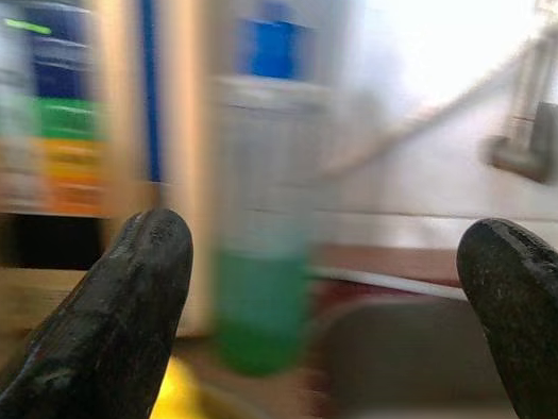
In camera coordinates, the spot at pixel 222,187 has a depth of 22.6 centimeters.
From where the picture was taken, the spot at pixel 516,147 is about 38.4 centimeters away.
Measured from the camera, the spot at pixel 459,263 is 10.0 centimeters away.
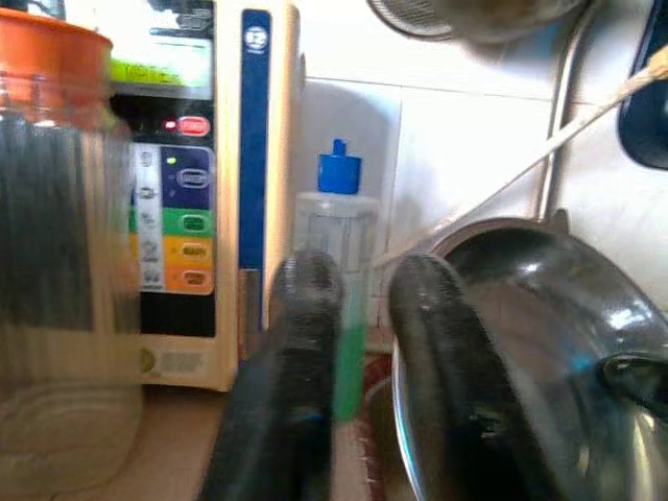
In camera coordinates, the spot at pixel 187,94 has a depth of 25.8 centimeters.
From where the picture was taken, the spot at pixel 179,164 is about 26.7 centimeters away.
Measured from the camera, the spot at pixel 564,138 is 37.7 centimeters away.
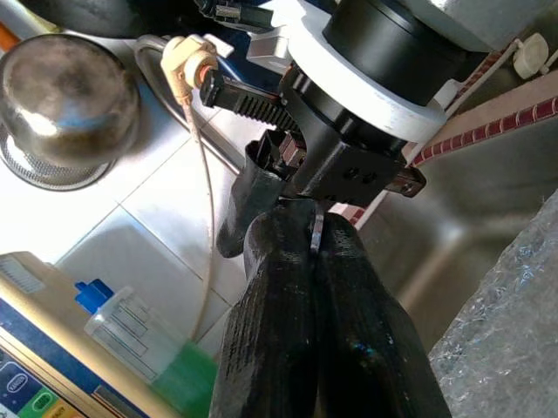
In camera coordinates, the spot at pixel 503,177 has a depth of 43.4 centimeters.
From where the picture was taken, the spot at pixel 168,331 is about 38.0 centimeters away.
Measured from the camera, the spot at pixel 94,359 is 35.5 centimeters away.
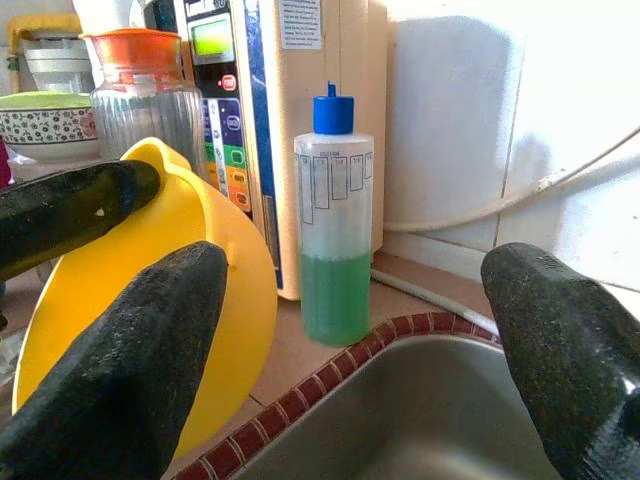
In camera coordinates, the spot at pixel 259,270 has a depth of 14.1 centimeters.
From where the picture was taken, the spot at pixel 502,218 is about 38.9 centimeters away.
Measured from the camera, the spot at pixel 563,451 is 6.8 centimeters away.
